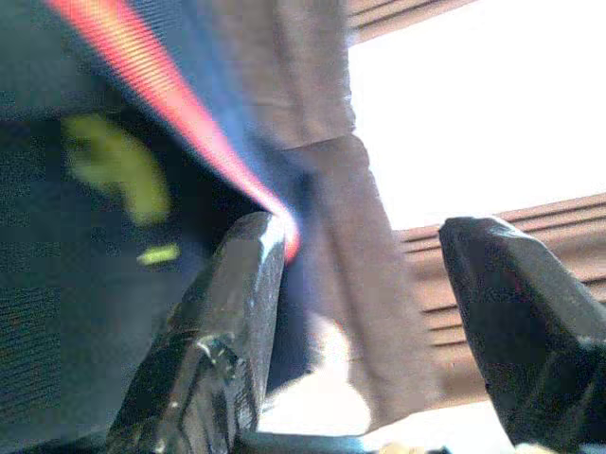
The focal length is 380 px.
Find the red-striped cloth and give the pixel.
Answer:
(143, 113)

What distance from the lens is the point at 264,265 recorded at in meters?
0.073

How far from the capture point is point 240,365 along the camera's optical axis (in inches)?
2.42

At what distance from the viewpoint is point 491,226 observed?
8.3 cm

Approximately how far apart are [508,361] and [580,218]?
47.30 inches

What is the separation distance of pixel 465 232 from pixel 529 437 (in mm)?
41

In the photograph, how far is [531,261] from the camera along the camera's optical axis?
0.224ft

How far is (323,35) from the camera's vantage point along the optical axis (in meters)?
0.921

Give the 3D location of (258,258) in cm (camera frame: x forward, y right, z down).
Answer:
(7.2, -0.9, 0.7)

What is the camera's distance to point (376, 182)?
94.7 cm

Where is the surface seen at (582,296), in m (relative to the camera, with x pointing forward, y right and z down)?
(0.062, 0.045, 0.012)

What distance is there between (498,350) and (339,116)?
90.9 centimetres

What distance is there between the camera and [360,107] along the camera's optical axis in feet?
3.080

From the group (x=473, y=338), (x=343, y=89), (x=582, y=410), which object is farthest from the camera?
(x=343, y=89)

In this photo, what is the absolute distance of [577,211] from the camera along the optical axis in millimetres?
1040

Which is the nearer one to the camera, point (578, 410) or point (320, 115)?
point (578, 410)

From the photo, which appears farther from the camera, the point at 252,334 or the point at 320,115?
the point at 320,115

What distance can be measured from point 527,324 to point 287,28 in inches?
38.83
